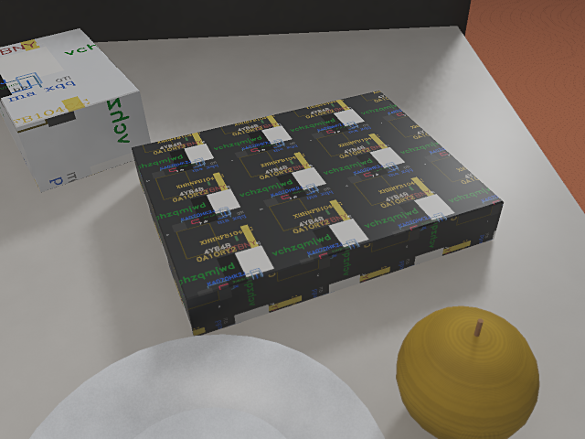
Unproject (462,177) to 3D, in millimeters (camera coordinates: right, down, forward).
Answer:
(122, -30, 415)

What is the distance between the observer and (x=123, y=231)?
0.43 m

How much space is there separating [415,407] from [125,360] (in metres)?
0.16

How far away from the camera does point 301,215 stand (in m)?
0.39

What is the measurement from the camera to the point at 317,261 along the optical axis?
1.173 ft

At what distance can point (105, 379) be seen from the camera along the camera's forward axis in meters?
0.32

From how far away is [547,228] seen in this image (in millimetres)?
425

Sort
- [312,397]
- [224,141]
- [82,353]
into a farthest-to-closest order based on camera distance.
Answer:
[224,141]
[82,353]
[312,397]

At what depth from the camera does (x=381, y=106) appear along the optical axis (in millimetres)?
495

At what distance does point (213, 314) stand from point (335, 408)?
0.309 feet

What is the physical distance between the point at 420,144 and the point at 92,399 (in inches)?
11.54

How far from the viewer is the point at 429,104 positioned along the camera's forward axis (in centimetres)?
56.6

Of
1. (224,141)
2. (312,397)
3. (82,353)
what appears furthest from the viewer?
(224,141)

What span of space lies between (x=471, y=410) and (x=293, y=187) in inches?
7.95

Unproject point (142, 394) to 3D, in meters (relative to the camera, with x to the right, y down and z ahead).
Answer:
(-0.082, 0.095, 0.315)

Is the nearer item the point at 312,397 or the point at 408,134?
the point at 312,397

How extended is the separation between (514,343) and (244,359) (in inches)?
5.67

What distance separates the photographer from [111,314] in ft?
1.23

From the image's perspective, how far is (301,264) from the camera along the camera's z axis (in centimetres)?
35.4

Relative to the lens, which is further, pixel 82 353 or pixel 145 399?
pixel 82 353

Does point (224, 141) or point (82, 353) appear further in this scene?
point (224, 141)

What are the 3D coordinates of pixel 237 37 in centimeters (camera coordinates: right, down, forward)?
(-6.7, -21.9, 70.0)

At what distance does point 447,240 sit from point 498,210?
1.62 inches
